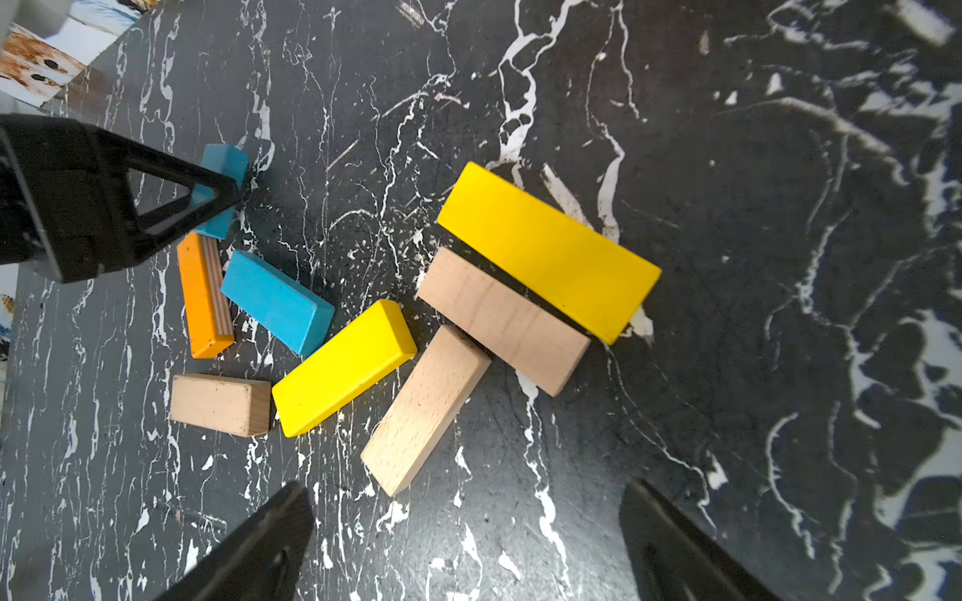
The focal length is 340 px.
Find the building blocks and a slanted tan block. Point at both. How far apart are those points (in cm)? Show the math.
Building blocks: at (364, 354), depth ≈ 17.0 cm
Slanted tan block: at (423, 408), depth ≈ 15.3 cm
Difference in the image plane ≈ 3.8 cm
Depth difference = 17.0 − 15.3 = 1.7 cm
Straight-line distance = √(difference in the image plane² + depth difference²) = √(3.8² + 1.7²) = 4.2 cm
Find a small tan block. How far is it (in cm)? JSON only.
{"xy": [221, 404], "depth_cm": 21.8}
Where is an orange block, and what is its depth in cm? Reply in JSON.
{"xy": [203, 293], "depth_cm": 24.0}
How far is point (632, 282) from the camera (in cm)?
11.9
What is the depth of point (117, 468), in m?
0.298
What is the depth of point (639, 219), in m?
0.134
